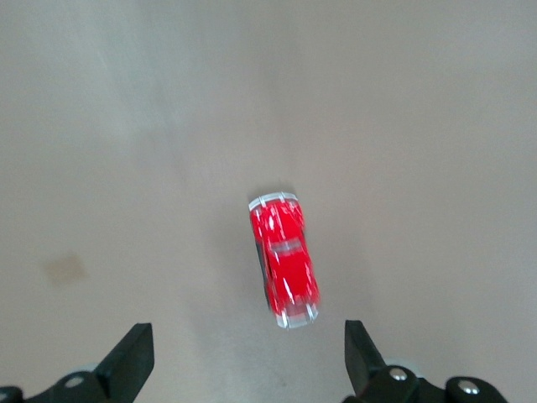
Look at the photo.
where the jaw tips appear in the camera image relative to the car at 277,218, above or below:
below
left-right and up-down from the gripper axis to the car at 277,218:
1.5 centimetres right, 4.1 centimetres up
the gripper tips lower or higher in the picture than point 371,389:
higher
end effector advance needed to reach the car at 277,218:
11.3 centimetres
